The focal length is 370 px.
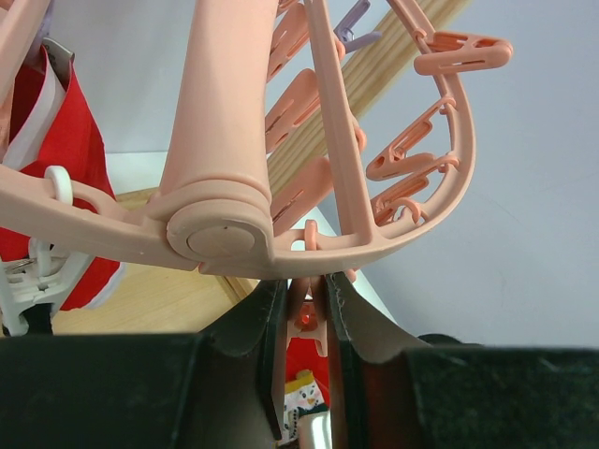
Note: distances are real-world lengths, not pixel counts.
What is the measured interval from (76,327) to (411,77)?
71.5 centimetres

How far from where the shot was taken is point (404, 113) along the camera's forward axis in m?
0.763

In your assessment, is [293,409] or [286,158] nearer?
[286,158]

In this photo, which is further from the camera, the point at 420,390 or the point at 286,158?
the point at 286,158

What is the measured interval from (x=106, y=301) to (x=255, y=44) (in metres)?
0.437

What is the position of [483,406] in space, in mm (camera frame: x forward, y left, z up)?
(30, -15, -15)

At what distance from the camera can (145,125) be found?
58.3 cm

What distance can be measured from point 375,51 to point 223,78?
288 mm

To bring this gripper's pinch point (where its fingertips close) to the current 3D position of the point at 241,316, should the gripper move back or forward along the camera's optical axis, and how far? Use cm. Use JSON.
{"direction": "back", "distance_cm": 5.8}

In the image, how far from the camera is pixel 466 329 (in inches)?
29.69

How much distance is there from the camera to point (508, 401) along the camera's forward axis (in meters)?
0.030

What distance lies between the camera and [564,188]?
1.999 ft

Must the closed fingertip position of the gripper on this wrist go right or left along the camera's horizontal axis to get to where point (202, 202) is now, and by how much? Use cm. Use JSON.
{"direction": "left", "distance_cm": 2.4}

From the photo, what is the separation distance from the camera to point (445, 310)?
2.538ft

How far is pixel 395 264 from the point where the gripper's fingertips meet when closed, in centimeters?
71.0

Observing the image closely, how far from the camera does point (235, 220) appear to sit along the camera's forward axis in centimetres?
8.1

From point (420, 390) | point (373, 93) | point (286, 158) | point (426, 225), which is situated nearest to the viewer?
point (420, 390)

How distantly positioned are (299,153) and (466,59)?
26.5 centimetres

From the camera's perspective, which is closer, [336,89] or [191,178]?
[191,178]

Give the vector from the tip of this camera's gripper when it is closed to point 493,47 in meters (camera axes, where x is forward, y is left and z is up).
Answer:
(0.009, -0.082, 0.097)

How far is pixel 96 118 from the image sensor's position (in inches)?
20.24

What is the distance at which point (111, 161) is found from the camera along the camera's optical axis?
1.896ft

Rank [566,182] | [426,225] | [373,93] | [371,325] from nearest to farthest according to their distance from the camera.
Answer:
[371,325] → [426,225] → [373,93] → [566,182]

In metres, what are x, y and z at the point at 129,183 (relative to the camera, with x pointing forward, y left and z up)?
(0.575, 0.276, 0.065)

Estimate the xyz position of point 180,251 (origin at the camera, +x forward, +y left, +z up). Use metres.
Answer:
(0.087, 0.030, -0.006)

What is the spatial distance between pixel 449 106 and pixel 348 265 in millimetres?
101

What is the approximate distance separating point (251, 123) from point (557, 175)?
682 millimetres
